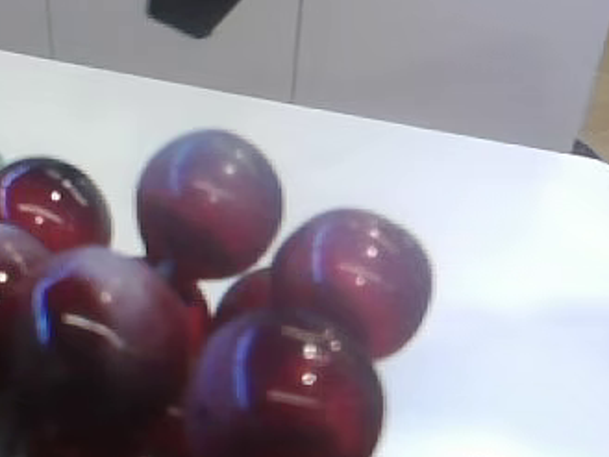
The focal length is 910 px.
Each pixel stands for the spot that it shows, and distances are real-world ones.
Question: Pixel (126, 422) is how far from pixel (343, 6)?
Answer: 111.0 centimeters.

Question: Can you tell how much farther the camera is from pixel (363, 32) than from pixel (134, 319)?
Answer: 108.1 centimeters.

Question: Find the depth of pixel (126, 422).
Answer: 9.5 centimeters.

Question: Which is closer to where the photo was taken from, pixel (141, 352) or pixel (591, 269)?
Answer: Pixel (141, 352).

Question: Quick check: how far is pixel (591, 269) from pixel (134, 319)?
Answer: 54.4 centimeters.

